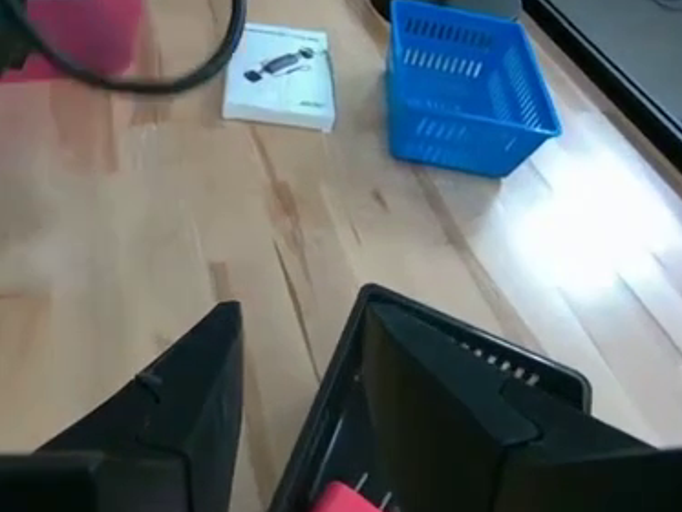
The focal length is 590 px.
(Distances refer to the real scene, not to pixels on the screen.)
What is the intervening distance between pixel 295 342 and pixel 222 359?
0.813ft

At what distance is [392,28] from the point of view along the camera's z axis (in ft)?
1.538

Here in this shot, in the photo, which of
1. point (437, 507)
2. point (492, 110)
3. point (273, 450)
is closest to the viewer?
point (437, 507)

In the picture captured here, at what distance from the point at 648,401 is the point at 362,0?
1.446 ft

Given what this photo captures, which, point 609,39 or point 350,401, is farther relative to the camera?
point 609,39

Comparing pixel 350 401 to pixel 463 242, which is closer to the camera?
pixel 350 401

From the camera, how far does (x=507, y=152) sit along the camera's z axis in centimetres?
43.3

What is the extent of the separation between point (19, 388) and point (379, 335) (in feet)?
0.778

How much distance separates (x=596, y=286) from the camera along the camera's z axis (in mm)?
414

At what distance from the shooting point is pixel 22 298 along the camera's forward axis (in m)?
0.296

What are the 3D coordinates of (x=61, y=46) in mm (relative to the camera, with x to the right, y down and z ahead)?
(-201, -151, 400)

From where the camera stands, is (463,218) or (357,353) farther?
(463,218)

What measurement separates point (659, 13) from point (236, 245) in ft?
10.459

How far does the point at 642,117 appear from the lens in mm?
554

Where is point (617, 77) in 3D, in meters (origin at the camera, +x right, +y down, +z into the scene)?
(0.250, -0.164, 0.576)

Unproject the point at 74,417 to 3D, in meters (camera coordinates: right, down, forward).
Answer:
(-0.124, 0.076, 0.267)

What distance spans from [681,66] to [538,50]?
2.372m

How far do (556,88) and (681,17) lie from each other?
2.897 metres

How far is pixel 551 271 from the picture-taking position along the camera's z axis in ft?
1.351

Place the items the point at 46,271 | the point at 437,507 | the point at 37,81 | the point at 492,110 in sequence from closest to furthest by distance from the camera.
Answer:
1. the point at 437,507
2. the point at 46,271
3. the point at 37,81
4. the point at 492,110

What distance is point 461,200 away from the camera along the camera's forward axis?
437 millimetres

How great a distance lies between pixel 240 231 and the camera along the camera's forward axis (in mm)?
365

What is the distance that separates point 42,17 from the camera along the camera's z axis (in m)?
0.374
